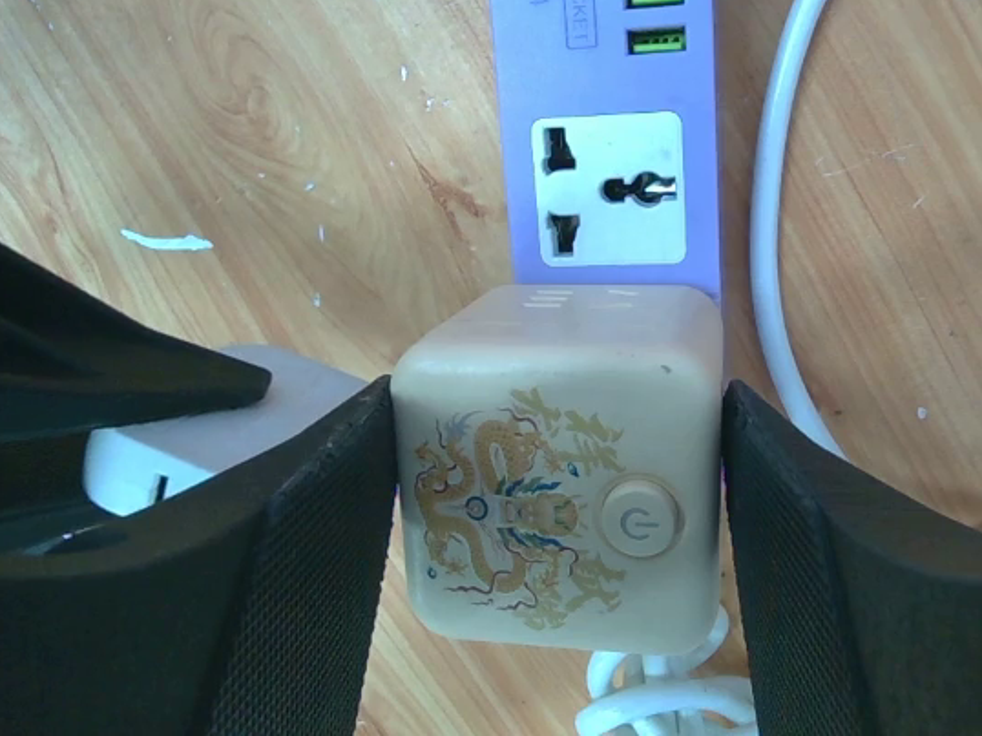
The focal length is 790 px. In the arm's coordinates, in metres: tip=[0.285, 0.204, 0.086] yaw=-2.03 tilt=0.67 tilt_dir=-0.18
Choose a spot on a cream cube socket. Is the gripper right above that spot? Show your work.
Cream cube socket: at (559, 408)
Spot straight below the gripper: (564, 396)
Error right in the image ~ 0.005 m
Error up in the image ~ 0.006 m
Image right, in the arm's axes = (cos(yaw), sin(yaw)) = (cos(-2.03), sin(-2.03)) = (-0.443, -0.896)
Image up, in the arm's axes = (-sin(yaw), cos(yaw)) = (0.896, -0.443)
Move = error right * image right + error up * image up = 0.005 * (-0.443, -0.896) + 0.006 * (0.896, -0.443) = (0.003, -0.007) m
Goal = tip + move = (0.285, 0.204) + (0.003, -0.007) = (0.288, 0.197) m
Length of the move = sqrt(0.003**2 + (-0.007)**2) = 0.008 m
Lined up (within 0.02 m)? 0.008 < 0.02, so yes
